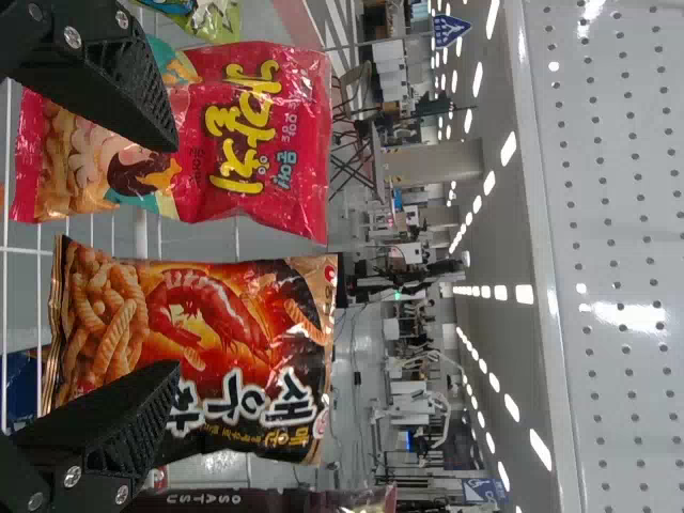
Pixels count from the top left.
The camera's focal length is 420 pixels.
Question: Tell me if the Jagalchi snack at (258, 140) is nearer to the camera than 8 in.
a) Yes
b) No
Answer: b) No

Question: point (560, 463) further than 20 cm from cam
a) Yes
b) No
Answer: a) Yes

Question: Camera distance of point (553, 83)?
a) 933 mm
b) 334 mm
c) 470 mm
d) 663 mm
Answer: b) 334 mm

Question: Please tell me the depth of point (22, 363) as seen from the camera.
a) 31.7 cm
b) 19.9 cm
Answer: a) 31.7 cm

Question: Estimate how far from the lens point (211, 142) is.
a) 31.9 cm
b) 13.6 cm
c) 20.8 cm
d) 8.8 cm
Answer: a) 31.9 cm

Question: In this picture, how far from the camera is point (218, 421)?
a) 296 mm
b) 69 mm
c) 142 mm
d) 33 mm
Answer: a) 296 mm

